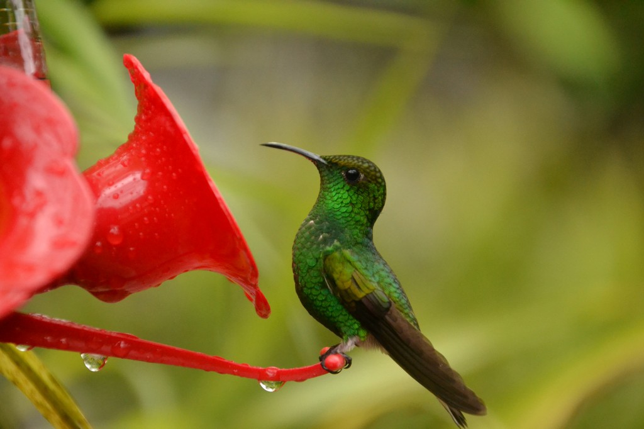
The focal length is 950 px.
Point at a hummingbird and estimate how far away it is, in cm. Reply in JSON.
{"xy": [365, 280], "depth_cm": 21.8}
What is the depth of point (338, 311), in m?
0.22
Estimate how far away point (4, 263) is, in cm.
17.0
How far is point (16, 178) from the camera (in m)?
0.18
